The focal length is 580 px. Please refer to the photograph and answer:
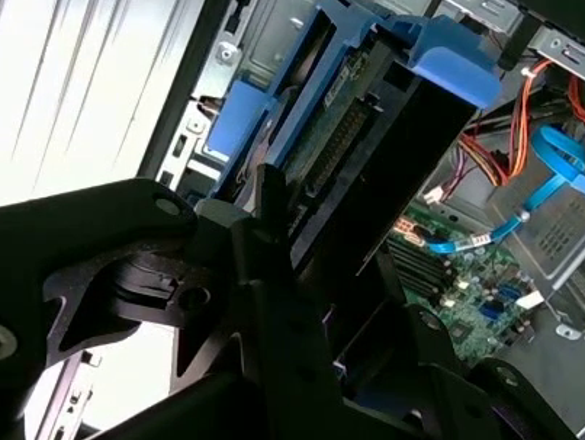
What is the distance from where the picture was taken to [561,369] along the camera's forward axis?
459 millimetres

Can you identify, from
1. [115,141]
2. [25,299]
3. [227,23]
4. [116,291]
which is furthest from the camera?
[115,141]

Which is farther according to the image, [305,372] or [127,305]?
[127,305]

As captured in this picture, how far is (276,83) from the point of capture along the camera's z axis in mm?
260

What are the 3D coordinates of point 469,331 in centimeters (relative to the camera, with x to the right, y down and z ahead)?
(16.3, 10.3, 52.5)

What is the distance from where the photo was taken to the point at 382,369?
0.12 metres

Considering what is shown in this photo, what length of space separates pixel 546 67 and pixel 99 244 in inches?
14.19

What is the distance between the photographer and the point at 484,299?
510mm

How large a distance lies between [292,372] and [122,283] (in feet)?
0.13

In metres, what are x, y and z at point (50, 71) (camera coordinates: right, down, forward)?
(-0.188, -0.115, 0.448)

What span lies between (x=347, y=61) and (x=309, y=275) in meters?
0.07

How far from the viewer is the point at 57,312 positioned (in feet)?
0.29

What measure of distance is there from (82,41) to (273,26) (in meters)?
0.22

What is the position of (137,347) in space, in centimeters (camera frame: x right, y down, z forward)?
(-10.1, 8.4, 36.7)

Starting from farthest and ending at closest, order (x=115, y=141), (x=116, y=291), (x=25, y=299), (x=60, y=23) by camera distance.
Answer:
(x=115, y=141)
(x=60, y=23)
(x=116, y=291)
(x=25, y=299)

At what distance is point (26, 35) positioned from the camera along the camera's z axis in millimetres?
437

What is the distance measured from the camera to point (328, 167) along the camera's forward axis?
139 millimetres

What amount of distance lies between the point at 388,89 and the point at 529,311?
1.461ft

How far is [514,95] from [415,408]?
35.6cm

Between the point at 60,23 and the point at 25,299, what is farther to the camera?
the point at 60,23

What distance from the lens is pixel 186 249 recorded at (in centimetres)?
10.8

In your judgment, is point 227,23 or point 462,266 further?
point 462,266

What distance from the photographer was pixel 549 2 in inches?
10.42
